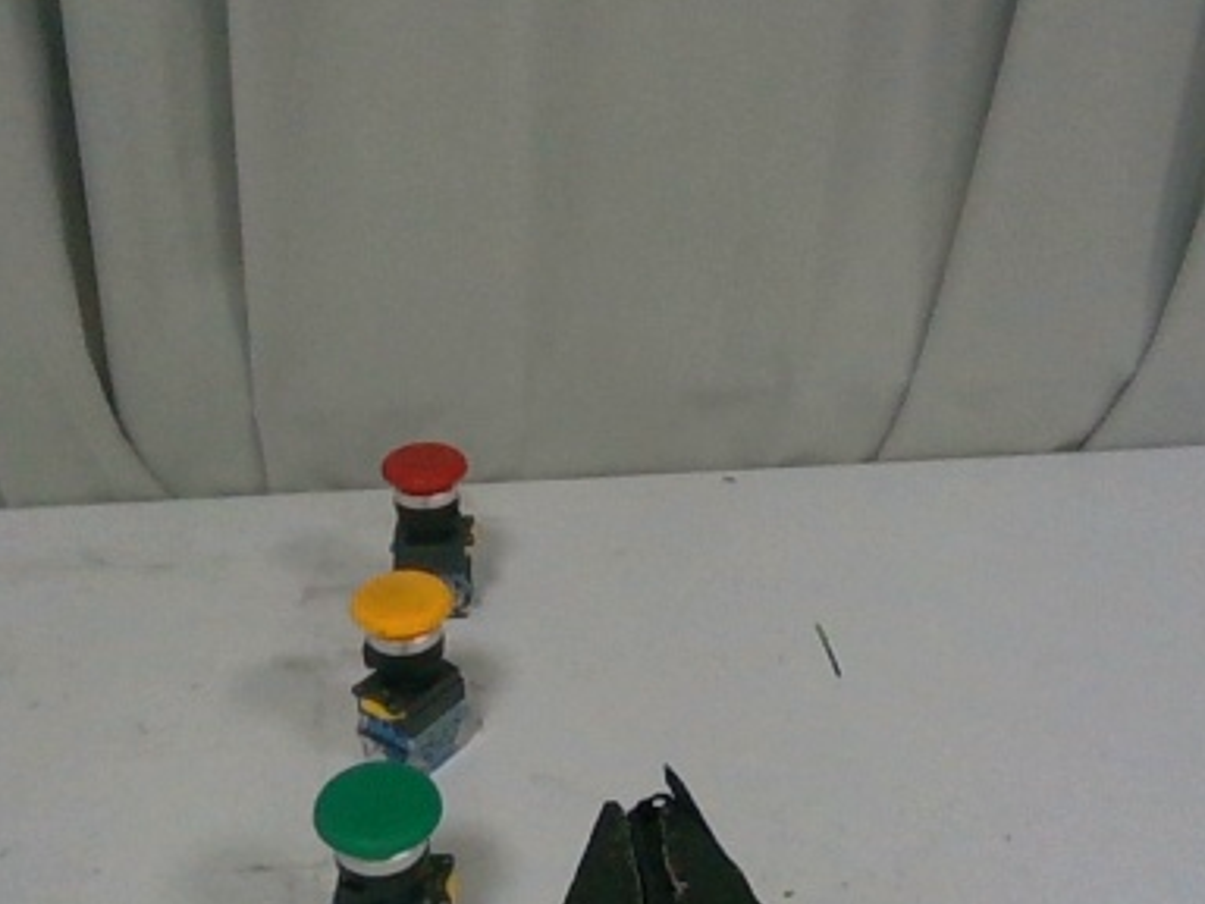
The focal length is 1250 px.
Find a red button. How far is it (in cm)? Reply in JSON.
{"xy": [422, 469], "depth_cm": 54.8}
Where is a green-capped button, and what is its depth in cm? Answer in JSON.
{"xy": [381, 805], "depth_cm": 36.8}
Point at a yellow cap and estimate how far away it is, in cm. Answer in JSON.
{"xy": [403, 607], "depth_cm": 45.7}
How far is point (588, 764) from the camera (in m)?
0.49
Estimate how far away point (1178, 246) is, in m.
0.62
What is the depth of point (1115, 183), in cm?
59.1
